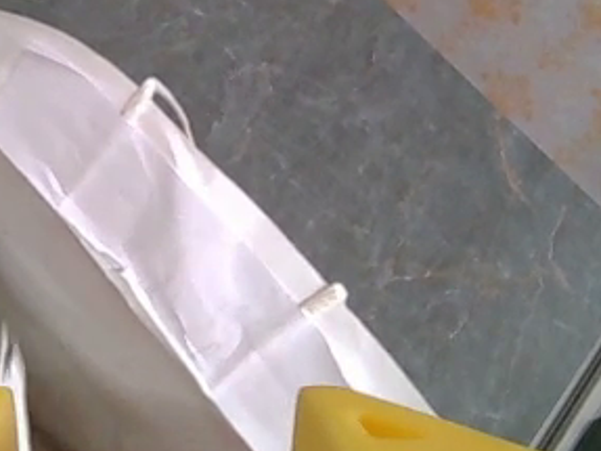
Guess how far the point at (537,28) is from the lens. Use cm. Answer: 72.0 cm from the camera.
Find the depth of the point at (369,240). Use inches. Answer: Its depth is about 23.3 in.
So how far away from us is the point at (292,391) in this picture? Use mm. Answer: Somewhere near 245 mm.
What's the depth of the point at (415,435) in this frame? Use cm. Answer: The depth is 8.3 cm.
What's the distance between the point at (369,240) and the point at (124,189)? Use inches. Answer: About 14.1 in, straight-line.
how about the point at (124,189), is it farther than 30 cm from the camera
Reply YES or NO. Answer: NO.
